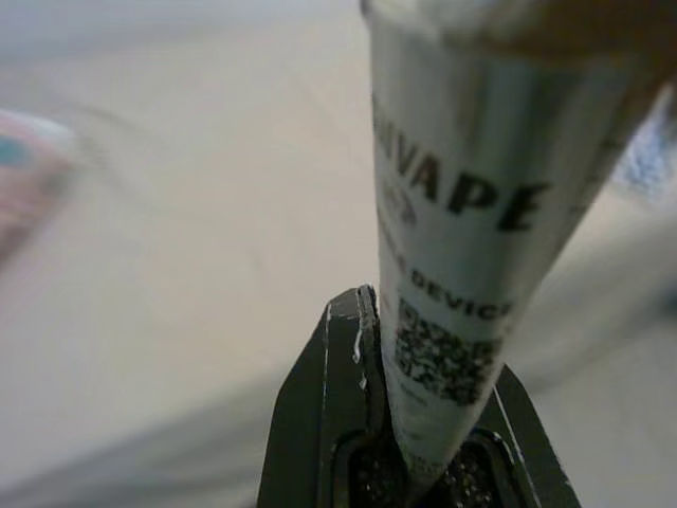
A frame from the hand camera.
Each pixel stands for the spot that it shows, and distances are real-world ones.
Straight-line distance, point (x=508, y=147) to point (x=450, y=135)?
Answer: 6 mm.
Depth estimate for point (x=508, y=147), please.
Answer: 43 mm.
What depth would a depth sensor at the camera report for point (x=438, y=210)?
Answer: 48 mm.
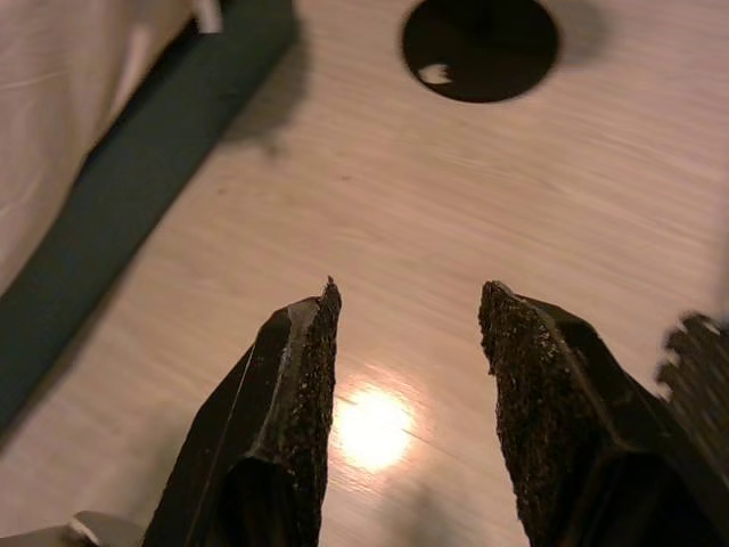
Straight-line distance, point (x=43, y=222) to point (x=489, y=343)?
Answer: 651 mm.
Depth estimate for point (x=406, y=254), please.
Answer: 790 mm.
What depth would a depth sensor at the camera report for point (x=489, y=343)?
Answer: 106 mm.
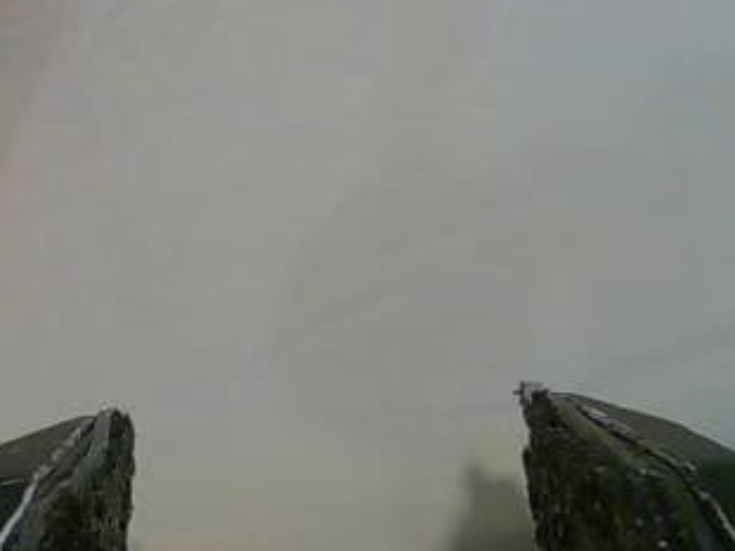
Straight-line distance, point (x=154, y=377) to point (x=634, y=424)?
Answer: 77 mm.
Depth estimate for point (x=634, y=424), please.
Answer: 96 mm.
What depth would a depth sensor at the camera report for point (x=154, y=377)?
Answer: 146 mm.
